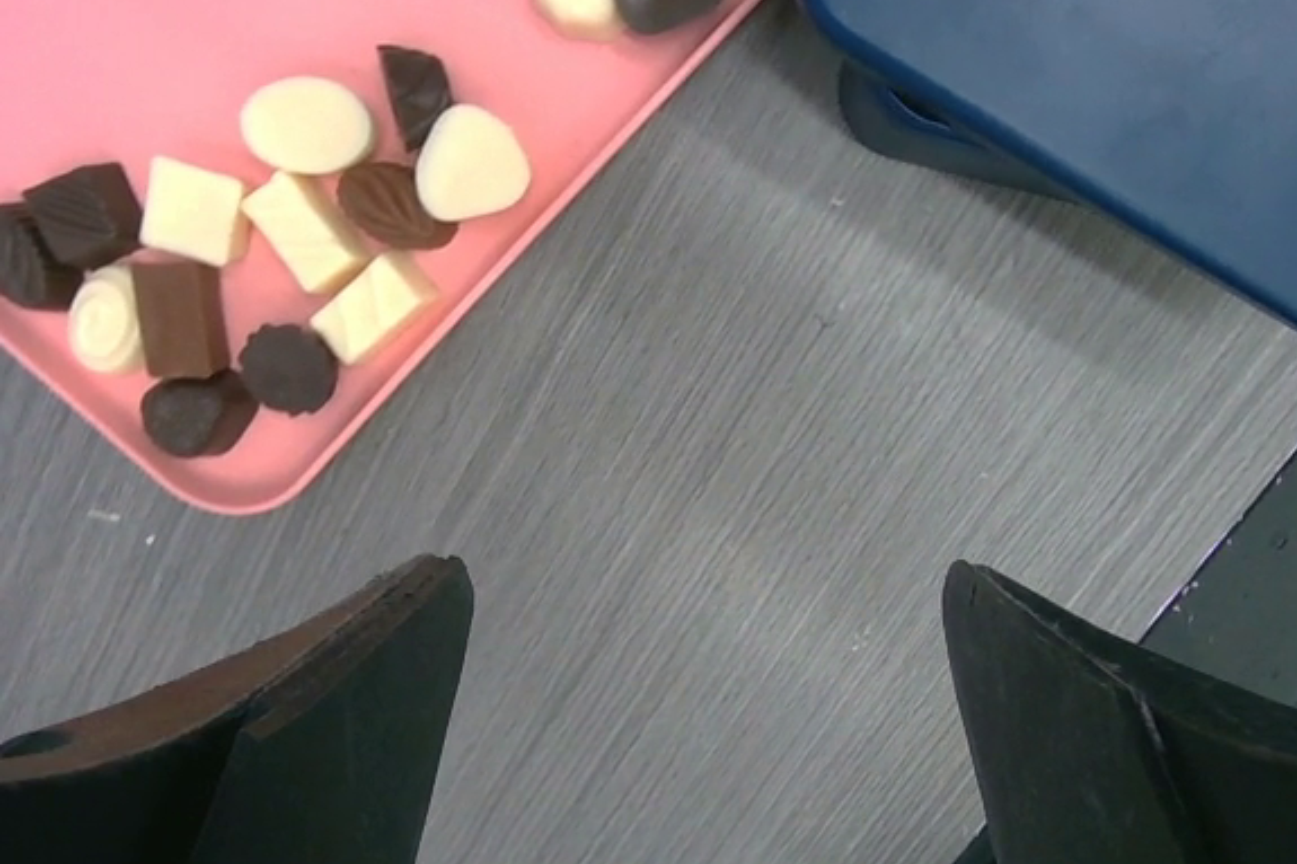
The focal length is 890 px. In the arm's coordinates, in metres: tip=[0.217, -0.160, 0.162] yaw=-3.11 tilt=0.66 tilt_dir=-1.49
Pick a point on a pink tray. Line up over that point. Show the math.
Pink tray: pixel (143, 30)
Where the gripper would land: (726, 428)
Gap right in the image ≈ -0.178 m
Gap up in the image ≈ 0.123 m
Image right, in the arm's axes = (cos(yaw), sin(yaw)) = (cos(-3.11), sin(-3.11)) = (-1.000, -0.032)
Image up, in the arm's axes = (-sin(yaw), cos(yaw)) = (0.032, -1.000)
Move = gap right * image right + gap up * image up = -0.178 * (-1.000, -0.032) + 0.123 * (0.032, -1.000) = (0.182, -0.117) m
Target = tip + move = (0.217, -0.160) + (0.182, -0.117) = (0.399, -0.277) m
Distance to move = sqrt(0.182^2 + (-0.117)^2) = 0.216 m
Lined up before the move (within 0.02 m)? 0.216 >= 0.02, so no
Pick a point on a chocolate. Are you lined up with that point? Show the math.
Chocolate: pixel (86, 210)
Where the gripper would land: (726, 428)
Gap right in the image ≈ -0.195 m
Gap up in the image ≈ 0.069 m
Image right, in the arm's axes = (cos(yaw), sin(yaw)) = (cos(-3.11), sin(-3.11)) = (-1.000, -0.032)
Image up, in the arm's axes = (-sin(yaw), cos(yaw)) = (0.032, -1.000)
Move = gap right * image right + gap up * image up = -0.195 * (-1.000, -0.032) + 0.069 * (0.032, -1.000) = (0.197, -0.063) m
Target = tip + move = (0.217, -0.160) + (0.197, -0.063) = (0.414, -0.223) m
Distance to move = sqrt(0.197^2 + (-0.063)^2) = 0.207 m
Lined up (within 0.02 m)? 0.207 >= 0.02, so no
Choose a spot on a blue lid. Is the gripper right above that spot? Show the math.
Blue lid: pixel (1230, 82)
Where the gripper would land: (726, 428)
Gap right in the image ≈ 0.116 m
Gap up in the image ≈ 0.093 m
Image right, in the arm's axes = (cos(yaw), sin(yaw)) = (cos(-3.11), sin(-3.11)) = (-1.000, -0.032)
Image up, in the arm's axes = (-sin(yaw), cos(yaw)) = (0.032, -1.000)
Move = gap right * image right + gap up * image up = 0.116 * (-1.000, -0.032) + 0.093 * (0.032, -1.000) = (-0.113, -0.097) m
Target = tip + move = (0.217, -0.160) + (-0.113, -0.097) = (0.104, -0.257) m
Distance to move = sqrt((-0.113)^2 + (-0.097)^2) = 0.149 m
Lined up (within 0.02 m)? 0.149 >= 0.02, so no
